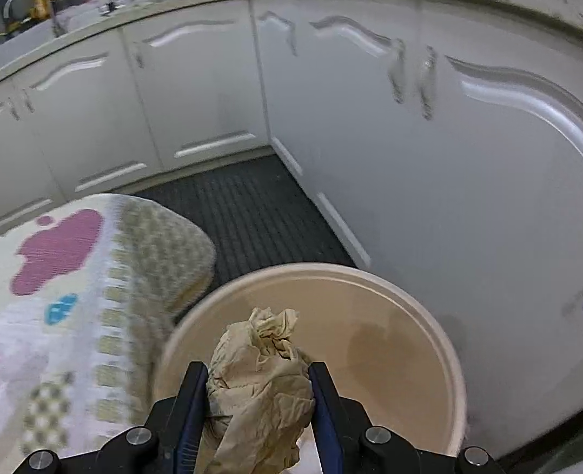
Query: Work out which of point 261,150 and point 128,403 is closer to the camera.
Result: Point 128,403
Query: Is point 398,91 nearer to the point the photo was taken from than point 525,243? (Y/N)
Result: N
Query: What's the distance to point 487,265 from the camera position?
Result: 393 mm
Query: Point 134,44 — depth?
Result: 956 mm
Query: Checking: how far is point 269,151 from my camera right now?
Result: 1437 mm
